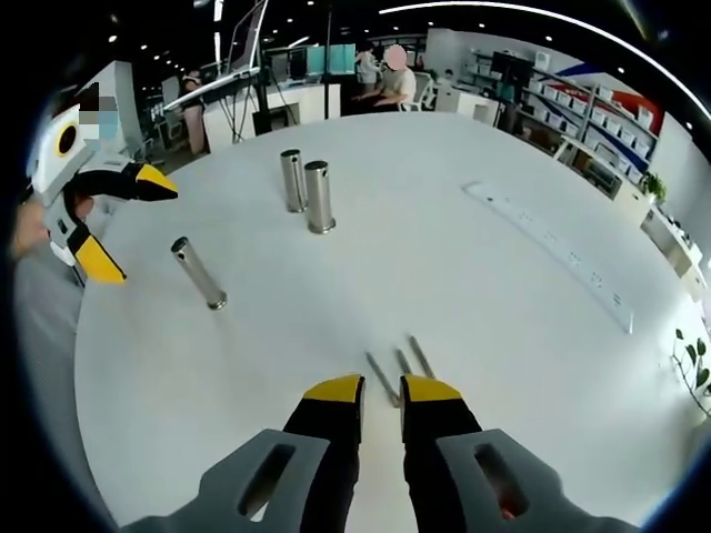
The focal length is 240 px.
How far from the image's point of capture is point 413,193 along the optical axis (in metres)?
0.269

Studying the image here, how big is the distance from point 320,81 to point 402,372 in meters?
2.156

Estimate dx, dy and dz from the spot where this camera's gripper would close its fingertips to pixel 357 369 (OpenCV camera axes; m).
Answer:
(-0.012, -0.003, 0.009)

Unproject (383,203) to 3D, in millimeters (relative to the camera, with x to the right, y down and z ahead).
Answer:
(14, -74, 250)

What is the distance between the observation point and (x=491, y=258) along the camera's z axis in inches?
7.97

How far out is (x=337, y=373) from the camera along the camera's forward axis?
13.2cm

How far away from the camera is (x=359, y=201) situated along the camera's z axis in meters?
0.251

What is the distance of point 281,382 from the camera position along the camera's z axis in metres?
0.125

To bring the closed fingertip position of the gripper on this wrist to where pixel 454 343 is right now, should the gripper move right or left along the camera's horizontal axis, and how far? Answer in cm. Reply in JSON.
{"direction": "right", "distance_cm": 5.3}

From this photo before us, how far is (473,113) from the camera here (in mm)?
2641

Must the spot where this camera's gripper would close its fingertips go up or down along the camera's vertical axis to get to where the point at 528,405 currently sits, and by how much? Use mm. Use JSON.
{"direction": "down", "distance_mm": 29}

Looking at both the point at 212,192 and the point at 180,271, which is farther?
the point at 212,192

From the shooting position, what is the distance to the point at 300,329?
0.492 ft

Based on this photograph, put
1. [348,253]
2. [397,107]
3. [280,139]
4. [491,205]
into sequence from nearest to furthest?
[348,253] < [491,205] < [280,139] < [397,107]

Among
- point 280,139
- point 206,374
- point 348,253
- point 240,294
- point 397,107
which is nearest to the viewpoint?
point 206,374

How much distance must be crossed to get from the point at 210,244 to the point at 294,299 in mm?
123

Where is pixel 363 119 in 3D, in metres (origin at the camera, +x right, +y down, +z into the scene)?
(-0.018, -0.398, 0.526)

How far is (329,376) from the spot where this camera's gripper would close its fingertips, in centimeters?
2.9

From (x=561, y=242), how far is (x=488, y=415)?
24.6cm

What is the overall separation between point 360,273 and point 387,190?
135mm

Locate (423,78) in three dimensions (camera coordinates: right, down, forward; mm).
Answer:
(628, -2284, 2040)

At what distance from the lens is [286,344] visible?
0.464ft

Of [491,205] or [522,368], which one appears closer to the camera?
[522,368]

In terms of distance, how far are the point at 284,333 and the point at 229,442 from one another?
0.085 m

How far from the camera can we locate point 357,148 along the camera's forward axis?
0.367 metres

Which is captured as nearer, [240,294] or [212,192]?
[240,294]

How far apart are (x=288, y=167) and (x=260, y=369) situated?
0.568 feet
